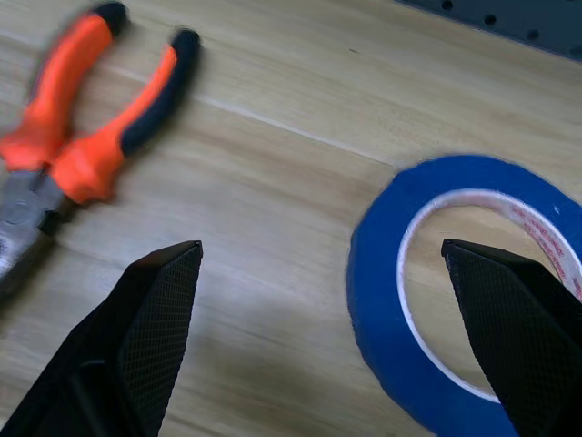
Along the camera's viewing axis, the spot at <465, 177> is 6.2 inches out.
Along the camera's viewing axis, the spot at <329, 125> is 6.7 inches out.
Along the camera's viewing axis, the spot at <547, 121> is 7.5 inches out.
